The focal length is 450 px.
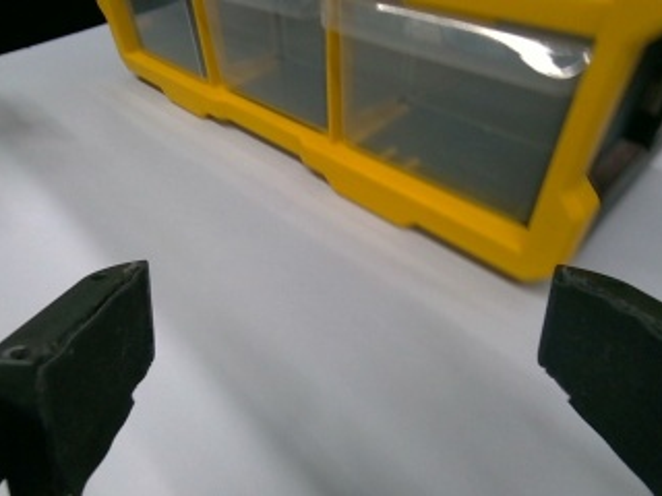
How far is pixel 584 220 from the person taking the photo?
175 millimetres

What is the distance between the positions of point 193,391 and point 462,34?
169 mm

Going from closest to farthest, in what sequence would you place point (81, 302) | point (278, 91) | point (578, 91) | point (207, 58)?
point (81, 302) < point (578, 91) < point (278, 91) < point (207, 58)

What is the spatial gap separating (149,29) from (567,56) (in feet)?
1.03

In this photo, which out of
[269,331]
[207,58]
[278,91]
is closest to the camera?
[269,331]

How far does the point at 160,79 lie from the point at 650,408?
375 millimetres

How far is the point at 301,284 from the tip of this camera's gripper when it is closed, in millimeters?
103

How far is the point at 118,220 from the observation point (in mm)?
254

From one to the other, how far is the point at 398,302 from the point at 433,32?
0.11 m

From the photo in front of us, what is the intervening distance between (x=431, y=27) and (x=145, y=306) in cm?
14.9

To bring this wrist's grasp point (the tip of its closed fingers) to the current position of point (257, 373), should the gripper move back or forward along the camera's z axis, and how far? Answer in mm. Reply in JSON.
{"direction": "forward", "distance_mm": 68}

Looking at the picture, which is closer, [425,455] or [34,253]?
[425,455]

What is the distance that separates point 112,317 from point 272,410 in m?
0.11

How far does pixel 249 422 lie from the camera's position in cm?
16.5

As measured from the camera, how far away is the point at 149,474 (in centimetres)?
15.3

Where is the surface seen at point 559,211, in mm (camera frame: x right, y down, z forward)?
(86, -14, 175)

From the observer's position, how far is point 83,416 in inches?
2.48

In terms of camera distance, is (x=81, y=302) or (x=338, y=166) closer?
(x=81, y=302)

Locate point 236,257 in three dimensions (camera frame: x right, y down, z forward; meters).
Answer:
(-0.049, 0.005, 0.229)

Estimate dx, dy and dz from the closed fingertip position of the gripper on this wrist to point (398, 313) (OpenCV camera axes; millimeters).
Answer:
(28, 22, 87)

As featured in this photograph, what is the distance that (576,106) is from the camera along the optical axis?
0.15 meters

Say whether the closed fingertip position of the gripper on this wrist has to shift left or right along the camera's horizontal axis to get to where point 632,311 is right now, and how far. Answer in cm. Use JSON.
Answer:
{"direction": "right", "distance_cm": 4.7}

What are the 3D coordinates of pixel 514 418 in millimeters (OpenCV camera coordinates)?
(65, 61, 164)

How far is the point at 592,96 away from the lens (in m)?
0.15

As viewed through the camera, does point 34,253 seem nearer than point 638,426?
No

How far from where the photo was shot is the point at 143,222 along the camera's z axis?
252 mm

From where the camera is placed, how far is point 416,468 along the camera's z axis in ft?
0.50
